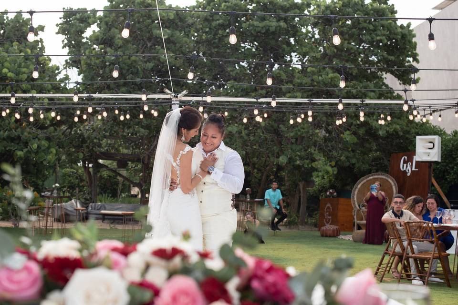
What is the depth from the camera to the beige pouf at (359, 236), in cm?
1354.7
